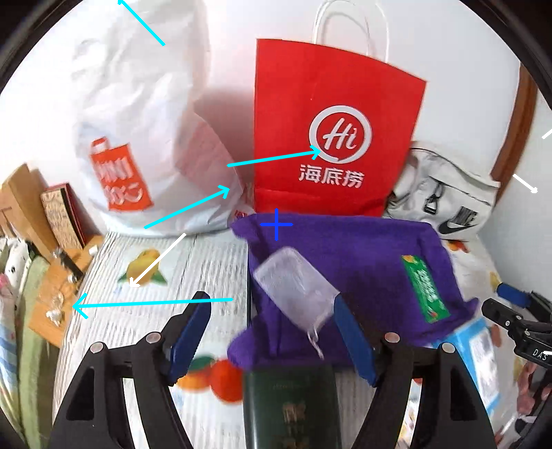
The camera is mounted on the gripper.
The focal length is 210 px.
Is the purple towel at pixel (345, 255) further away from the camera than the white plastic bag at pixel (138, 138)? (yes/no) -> yes
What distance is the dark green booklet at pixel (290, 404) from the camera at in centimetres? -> 12.8
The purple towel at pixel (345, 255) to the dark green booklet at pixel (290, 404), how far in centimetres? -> 22.5
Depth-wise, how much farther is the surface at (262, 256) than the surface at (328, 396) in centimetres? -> 13.1
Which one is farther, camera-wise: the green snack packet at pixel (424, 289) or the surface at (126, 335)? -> green snack packet at pixel (424, 289)
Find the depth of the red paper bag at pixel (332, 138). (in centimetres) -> 24.6
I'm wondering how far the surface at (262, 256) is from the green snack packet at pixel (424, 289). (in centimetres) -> 26.0
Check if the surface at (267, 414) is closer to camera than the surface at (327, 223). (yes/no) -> yes
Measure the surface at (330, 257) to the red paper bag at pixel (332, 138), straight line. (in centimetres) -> 16.6
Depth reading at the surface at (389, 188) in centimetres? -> 29.9
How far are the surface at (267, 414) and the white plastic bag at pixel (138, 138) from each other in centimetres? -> 26.7
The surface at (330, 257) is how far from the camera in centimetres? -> 30.0
